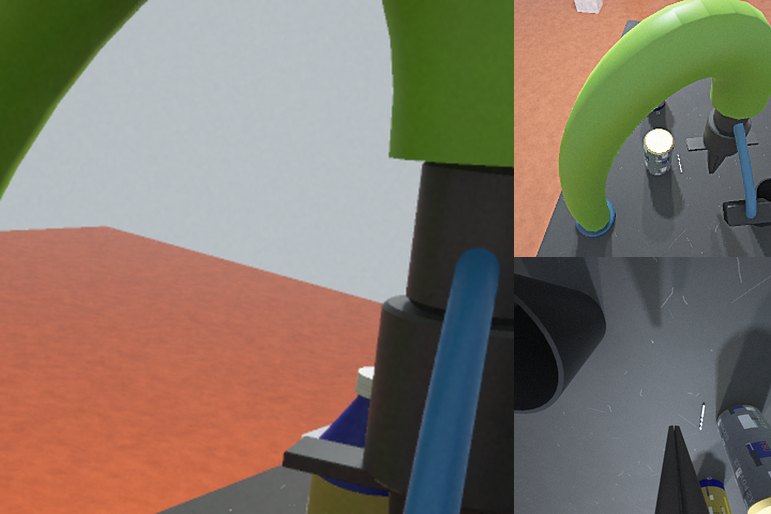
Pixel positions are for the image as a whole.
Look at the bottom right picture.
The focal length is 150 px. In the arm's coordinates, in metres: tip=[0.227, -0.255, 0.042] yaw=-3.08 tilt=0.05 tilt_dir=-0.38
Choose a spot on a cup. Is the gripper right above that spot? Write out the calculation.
Cup: pixel (528, 348)
Where the gripper would land: (671, 381)
Error right in the image ≈ -0.138 m
Error up in the image ≈ 0.059 m
Image right, in the arm's axes = (cos(yaw), sin(yaw)) = (cos(-3.08), sin(-3.08)) = (-0.998, -0.062)
Image up, in the arm's axes = (-sin(yaw), cos(yaw)) = (0.062, -0.998)
Move = error right × image right + error up × image up = -0.138 × (-0.998, -0.062) + 0.059 × (0.062, -0.998) = (0.141, -0.050) m
Target = tip + move = (0.227, -0.255) + (0.141, -0.050) = (0.368, -0.305) m
Length of the move = √(0.141² + (-0.050)²) = 0.150 m
Lined up (within 0.02 m)? 0.150 ≥ 0.02, so no
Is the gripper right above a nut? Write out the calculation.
Nut: pixel (709, 477)
Where the gripper would land: (671, 381)
Error right in the image ≈ 0.089 m
Error up in the image ≈ -0.222 m
Image right, in the arm's axes = (cos(yaw), sin(yaw)) = (cos(-3.08), sin(-3.08)) = (-0.998, -0.062)
Image up, in the arm's axes = (-sin(yaw), cos(yaw)) = (0.062, -0.998)
Move = error right × image right + error up × image up = 0.089 × (-0.998, -0.062) + (-0.222) × (0.062, -0.998) = (-0.103, 0.216) m
Target = tip + move = (0.227, -0.255) + (-0.103, 0.216) = (0.124, -0.039) m
Length of the move = √((-0.103)² + 0.216²) = 0.239 m
Lined up (within 0.02 m)? 0.239 ≥ 0.02, so no
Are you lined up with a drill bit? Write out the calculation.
Drill bit: pixel (702, 415)
Where the gripper would land: (671, 381)
Error right in the image ≈ 0.049 m
Error up in the image ≈ -0.056 m
Image right, in the arm's axes = (cos(yaw), sin(yaw)) = (cos(-3.08), sin(-3.08)) = (-0.998, -0.062)
Image up, in the arm's axes = (-sin(yaw), cos(yaw)) = (0.062, -0.998)
Move = error right × image right + error up × image up = 0.049 × (-0.998, -0.062) + (-0.056) × (0.062, -0.998) = (-0.052, 0.053) m
Target = tip + move = (0.227, -0.255) + (-0.052, 0.053) = (0.175, -0.202) m
Length of the move = √((-0.052)² + 0.053²) = 0.074 m
Lined up (within 0.02 m)? 0.074 ≥ 0.02, so no
